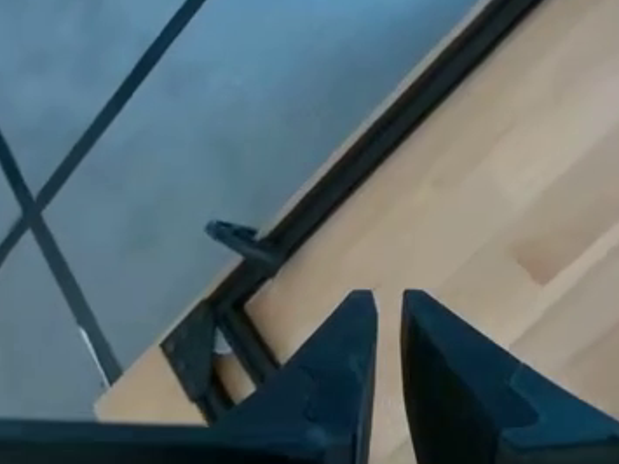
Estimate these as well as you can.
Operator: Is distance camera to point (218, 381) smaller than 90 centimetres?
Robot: yes
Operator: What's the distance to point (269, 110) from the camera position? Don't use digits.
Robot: one hundred fifty-five centimetres
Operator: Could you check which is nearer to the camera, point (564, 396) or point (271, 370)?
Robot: point (564, 396)
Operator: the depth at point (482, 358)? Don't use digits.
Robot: seven centimetres
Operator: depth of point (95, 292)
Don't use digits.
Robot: one hundred seventy-nine centimetres
